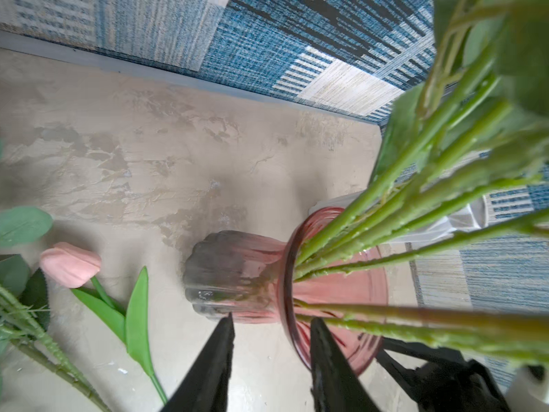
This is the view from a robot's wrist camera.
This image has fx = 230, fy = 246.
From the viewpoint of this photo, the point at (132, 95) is 29.2 cm away.
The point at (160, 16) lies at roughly 25.8 cm from the camera.
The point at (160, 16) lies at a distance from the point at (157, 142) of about 13.3 cm.
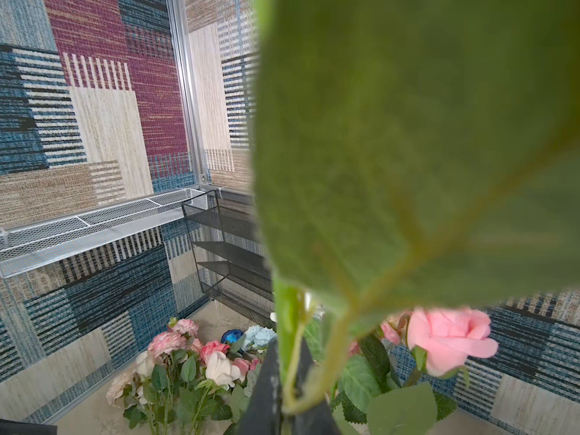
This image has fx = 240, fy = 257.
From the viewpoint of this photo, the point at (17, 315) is 52.0 cm away.
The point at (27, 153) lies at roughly 48.9 cm from the camera.
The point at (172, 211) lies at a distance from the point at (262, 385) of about 69.7 cm.
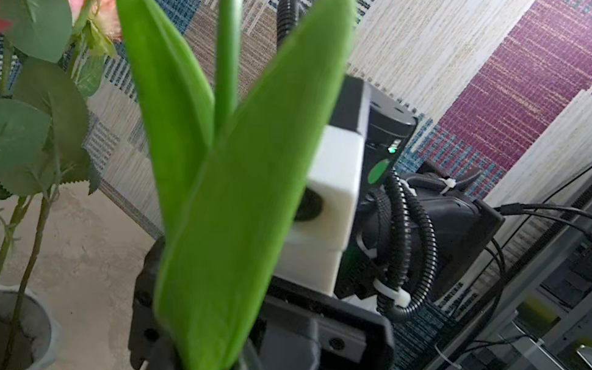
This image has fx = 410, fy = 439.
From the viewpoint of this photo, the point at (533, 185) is 75.0 cm away.
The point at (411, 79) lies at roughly 72.7 cm from the camera.
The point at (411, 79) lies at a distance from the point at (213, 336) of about 70.6 cm.
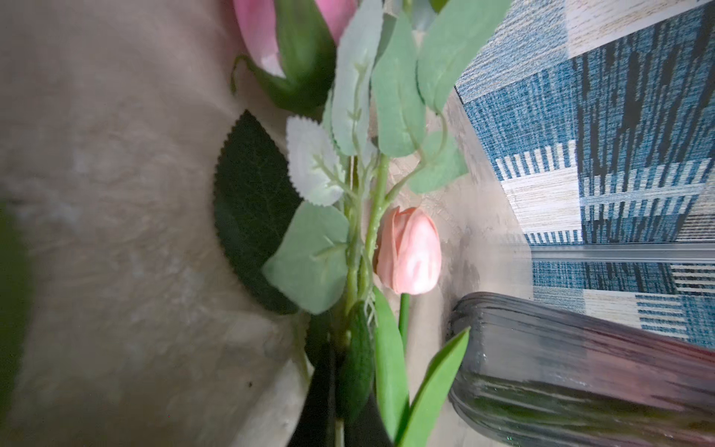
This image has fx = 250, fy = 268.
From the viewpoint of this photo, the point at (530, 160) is 41.1 cm away.
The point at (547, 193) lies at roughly 48.2 cm from the camera.
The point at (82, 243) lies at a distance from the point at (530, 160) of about 51.7 cm.
